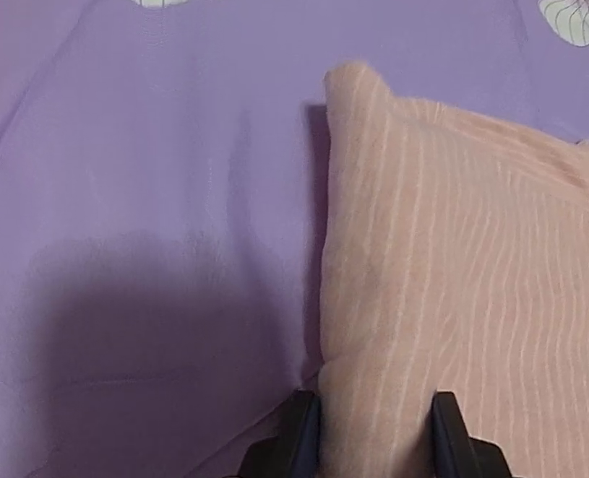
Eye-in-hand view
Operator: Which is nearer to the camera, would you say: the surface at (494, 260) or the surface at (548, 12)? Answer in JSON.
Robot: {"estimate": "surface at (494, 260)"}
Operator: nearer the camera? the surface at (348, 440) or the surface at (63, 241)
Answer in JSON.
Robot: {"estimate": "surface at (348, 440)"}
Operator: camera distance: the surface at (367, 466) less than the surface at (527, 99)? Answer in JSON.
Robot: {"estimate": true}
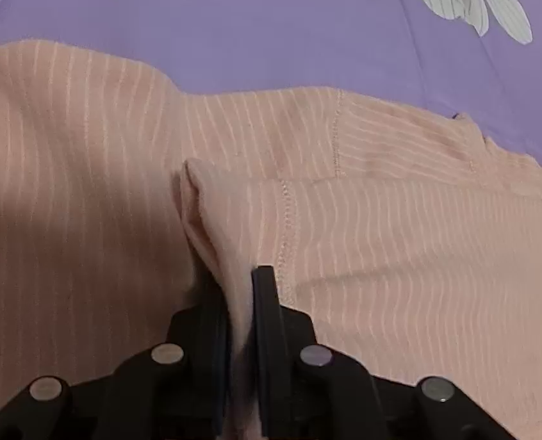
Operator: Which is nearer to the camera, would you say: the surface at (159, 309) or the surface at (321, 121)? Answer in JSON.
Robot: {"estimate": "surface at (159, 309)"}
Operator: nearer the camera? the surface at (523, 282) or the surface at (444, 421)
Answer in JSON.
Robot: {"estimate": "surface at (444, 421)"}
Operator: camera distance: the surface at (19, 127) less than the surface at (515, 380)? Answer in JSON.
Robot: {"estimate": true}
